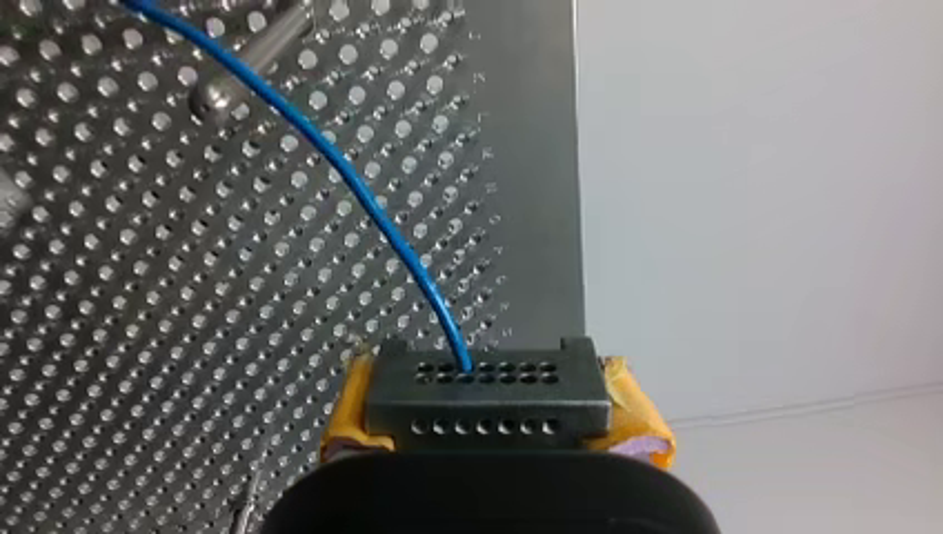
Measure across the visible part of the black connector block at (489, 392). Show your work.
Physical size: about 4.0 cm
Opposite edges: (368, 392), (606, 392)
Size in pixels = 606 - 368 = 238 px
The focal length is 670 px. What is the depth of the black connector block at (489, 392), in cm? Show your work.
Depth = focal length * physical size / size in pixels = 670 * 4.0 / 238 = 11.3 cm
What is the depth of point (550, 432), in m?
0.113
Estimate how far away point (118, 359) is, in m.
0.419
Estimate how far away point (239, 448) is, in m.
0.458
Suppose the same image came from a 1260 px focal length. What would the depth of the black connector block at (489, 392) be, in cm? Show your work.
Depth = focal length * physical size / size in pixels = 1260 * 4.0 / 238 = 21.2 cm
